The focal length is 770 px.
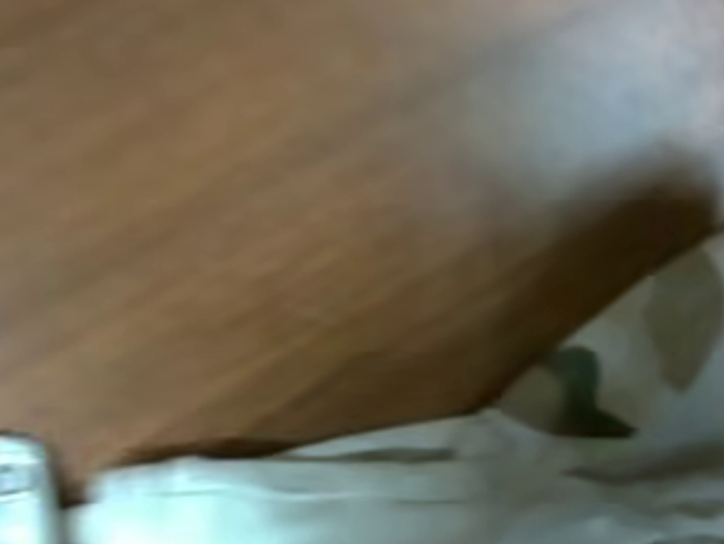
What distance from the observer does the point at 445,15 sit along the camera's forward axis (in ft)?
0.721

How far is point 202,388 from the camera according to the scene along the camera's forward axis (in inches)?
7.67

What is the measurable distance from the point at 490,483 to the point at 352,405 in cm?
4.3

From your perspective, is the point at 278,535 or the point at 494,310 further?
the point at 494,310

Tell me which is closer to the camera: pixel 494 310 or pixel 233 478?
pixel 233 478

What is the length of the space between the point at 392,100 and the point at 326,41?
0.024 m

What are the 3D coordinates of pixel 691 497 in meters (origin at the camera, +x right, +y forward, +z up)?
(0.096, 0.220, -0.066)

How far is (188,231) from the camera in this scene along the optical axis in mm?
197

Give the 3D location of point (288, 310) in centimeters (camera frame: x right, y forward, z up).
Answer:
(-1.9, 20.2, -1.0)

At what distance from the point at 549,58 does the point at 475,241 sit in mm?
58

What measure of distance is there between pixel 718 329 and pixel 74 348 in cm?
17.6

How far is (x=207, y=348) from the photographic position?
0.196 meters

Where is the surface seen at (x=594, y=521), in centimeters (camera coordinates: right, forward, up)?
(6.5, 21.2, -7.0)

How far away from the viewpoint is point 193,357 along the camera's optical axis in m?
0.195

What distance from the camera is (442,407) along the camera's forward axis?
0.212 m

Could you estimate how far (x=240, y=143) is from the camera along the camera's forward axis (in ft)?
0.662

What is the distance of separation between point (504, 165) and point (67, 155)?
11.7cm

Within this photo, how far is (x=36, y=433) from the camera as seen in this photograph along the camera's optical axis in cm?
18.3

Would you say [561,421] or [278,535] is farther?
[561,421]

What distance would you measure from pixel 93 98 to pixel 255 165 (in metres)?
0.043

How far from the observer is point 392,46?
0.215 meters
